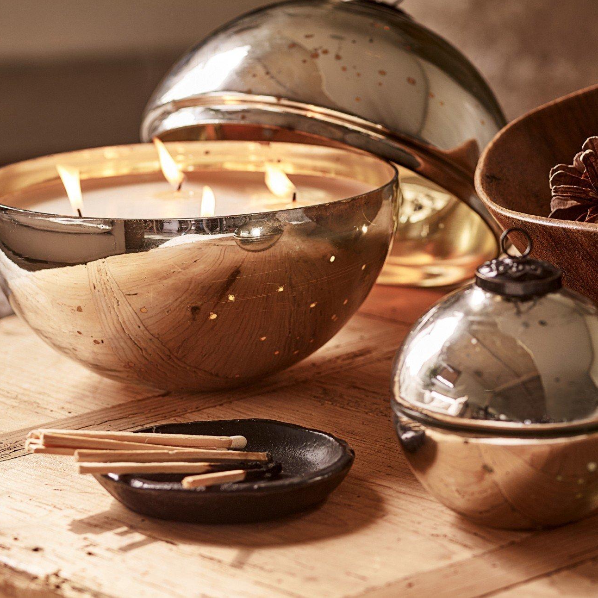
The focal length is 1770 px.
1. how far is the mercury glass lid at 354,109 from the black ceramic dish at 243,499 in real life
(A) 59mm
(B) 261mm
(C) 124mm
(B) 261mm
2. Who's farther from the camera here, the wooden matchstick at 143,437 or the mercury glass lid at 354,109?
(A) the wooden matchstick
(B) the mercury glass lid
(B) the mercury glass lid
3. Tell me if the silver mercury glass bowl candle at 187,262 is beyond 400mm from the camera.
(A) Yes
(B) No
(A) Yes
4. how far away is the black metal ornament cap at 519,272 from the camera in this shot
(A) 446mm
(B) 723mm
(B) 723mm
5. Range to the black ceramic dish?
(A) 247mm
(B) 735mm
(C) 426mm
(B) 735mm
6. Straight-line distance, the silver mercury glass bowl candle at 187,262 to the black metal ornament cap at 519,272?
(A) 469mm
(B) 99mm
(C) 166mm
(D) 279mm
(C) 166mm
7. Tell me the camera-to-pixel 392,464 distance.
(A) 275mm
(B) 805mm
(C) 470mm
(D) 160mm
(B) 805mm
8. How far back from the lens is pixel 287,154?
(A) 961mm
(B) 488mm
(A) 961mm
